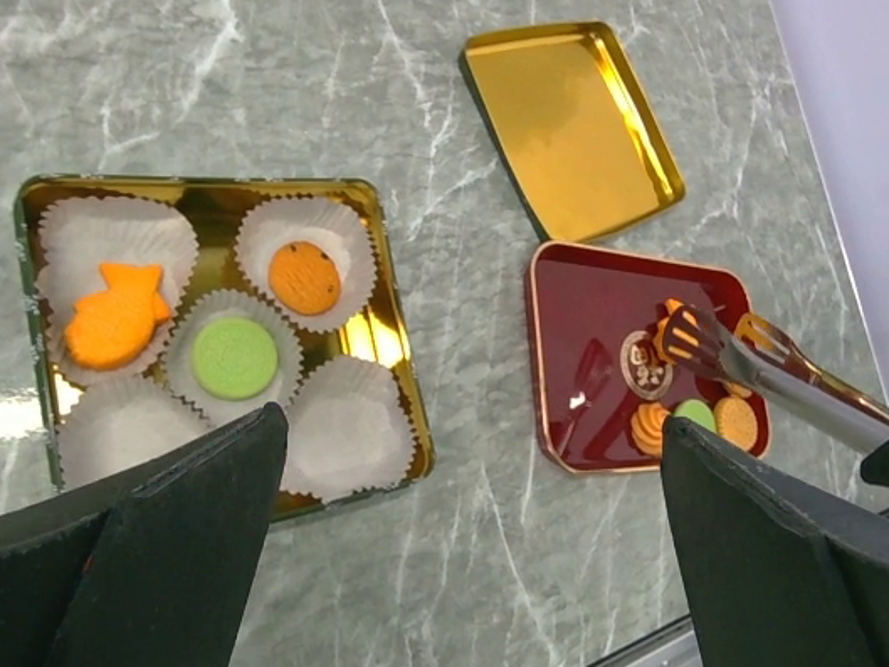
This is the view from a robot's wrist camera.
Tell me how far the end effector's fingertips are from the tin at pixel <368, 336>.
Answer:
23.8 centimeters
